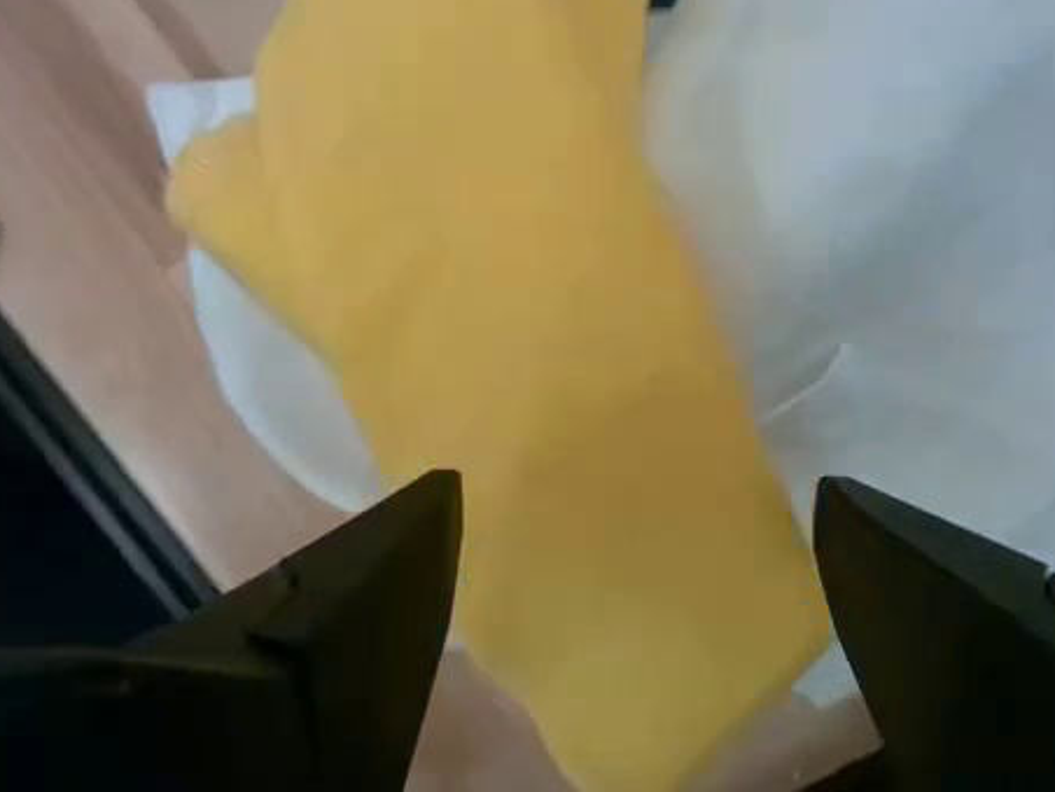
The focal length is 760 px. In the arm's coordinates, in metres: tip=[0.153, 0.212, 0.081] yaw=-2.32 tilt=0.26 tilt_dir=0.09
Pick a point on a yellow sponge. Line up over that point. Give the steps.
Yellow sponge: at (521, 300)
Spot straight below the gripper: (656, 452)
Gap right in the image ~ -0.025 m
Gap up in the image ~ 0.026 m
Image right, in the arm's axes = (cos(yaw), sin(yaw)) = (cos(-2.32), sin(-2.32)) = (-0.681, -0.732)
Image up, in the arm's axes = (-sin(yaw), cos(yaw)) = (0.732, -0.681)
Move = gap right * image right + gap up * image up = -0.025 * (-0.681, -0.732) + 0.026 * (0.732, -0.681) = (0.036, 0.001) m
Target = tip + move = (0.153, 0.212) + (0.036, 0.001) = (0.189, 0.213) m
Length of the move = sqrt(0.036**2 + 0.001**2) = 0.036 m
Lined up before the move (within 0.02 m)? 0.036 >= 0.02, so no
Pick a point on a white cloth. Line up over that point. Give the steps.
White cloth: at (988, 209)
Spot straight below the gripper: (656, 452)
Gap right in the image ~ 0.055 m
Gap up in the image ~ 0.043 m
Image right, in the arm's axes = (cos(yaw), sin(yaw)) = (cos(-2.32), sin(-2.32)) = (-0.681, -0.732)
Image up, in the arm's axes = (-sin(yaw), cos(yaw)) = (0.732, -0.681)
Move = gap right * image right + gap up * image up = 0.055 * (-0.681, -0.732) + 0.043 * (0.732, -0.681) = (-0.006, -0.070) m
Target = tip + move = (0.153, 0.212) + (-0.006, -0.070) = (0.147, 0.142) m
Length of the move = sqrt((-0.006)**2 + (-0.070)**2) = 0.070 m
Lined up before the move (within 0.02 m)? 0.070 >= 0.02, so no
